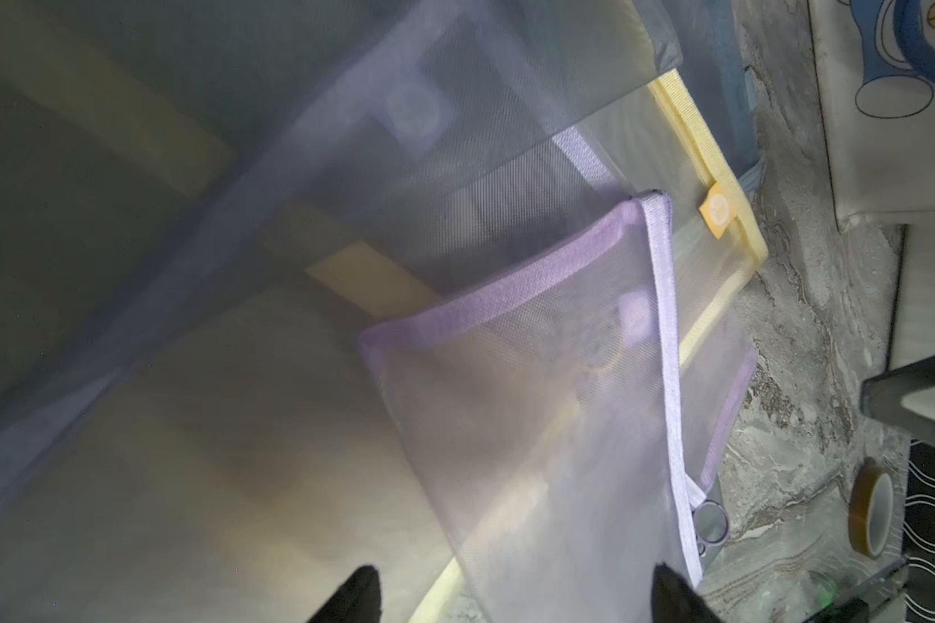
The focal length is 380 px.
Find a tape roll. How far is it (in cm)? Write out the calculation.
Pixel: (871, 493)
Edge pixels: (862, 554), (879, 465)
Size in pixels = sqrt((879 - 862)**2 + (554 - 465)**2) = 91 px
True size ~ 8.9 cm
Depth = focal length * true size / size in pixels = 380 * 8.9 / 91 = 37.2 cm
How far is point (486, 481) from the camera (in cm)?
15.9
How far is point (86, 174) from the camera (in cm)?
9.0
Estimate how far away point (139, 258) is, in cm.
9.8
